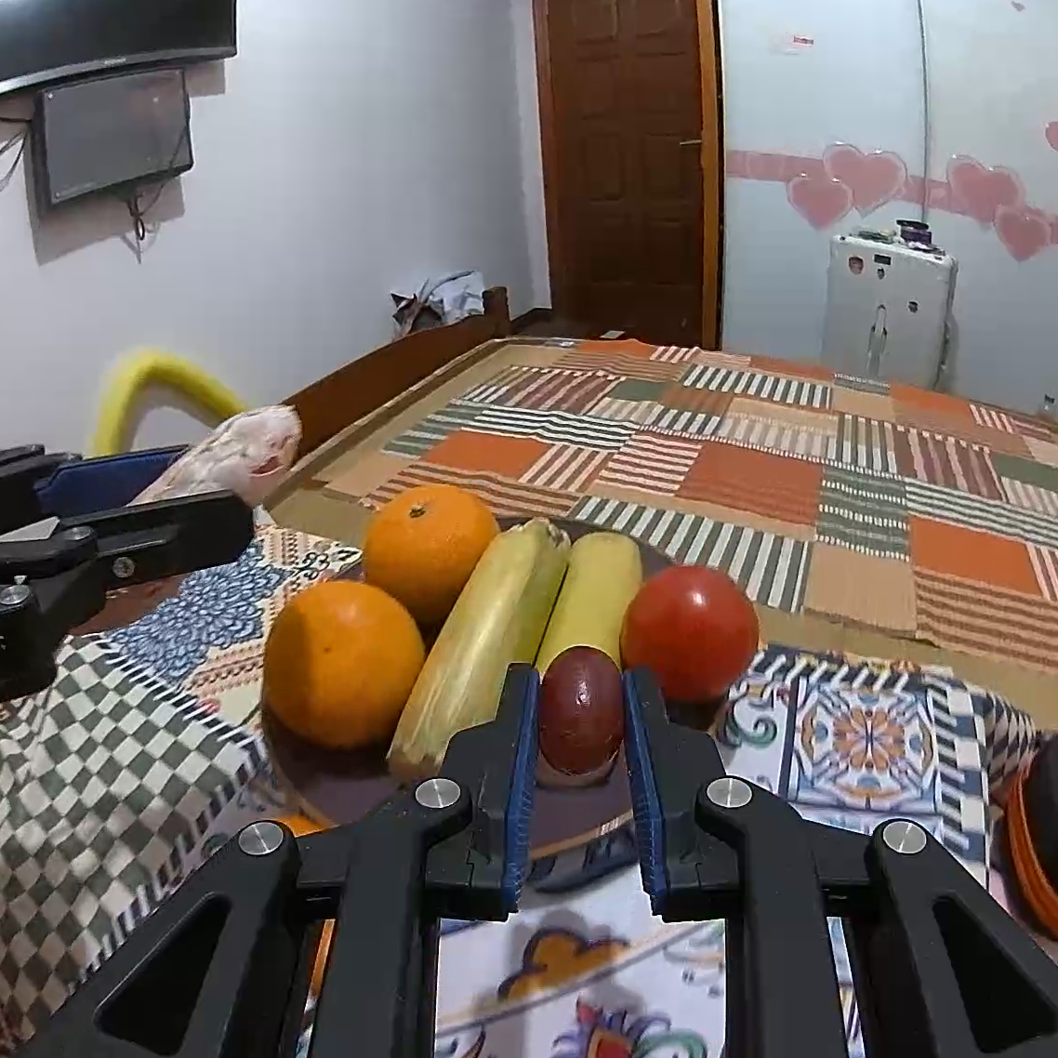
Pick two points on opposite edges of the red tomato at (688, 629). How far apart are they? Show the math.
True size: about 4.5 cm
Edge pixels: (637, 591), (742, 671)
Apparent size = sqrt((742 - 637)^2 + (671 - 591)^2) = 132 px
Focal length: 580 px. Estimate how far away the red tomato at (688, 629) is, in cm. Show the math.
Distance from the camera = focal length * true size / apparent size = 580 * 4.5 / 132 = 19.8 cm
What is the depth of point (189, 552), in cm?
11.5
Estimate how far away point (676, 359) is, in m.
1.148
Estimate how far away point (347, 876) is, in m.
0.060
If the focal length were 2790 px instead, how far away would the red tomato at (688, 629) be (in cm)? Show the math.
Distance from the camera = focal length * true size / apparent size = 2790 * 4.5 / 132 = 95.1 cm
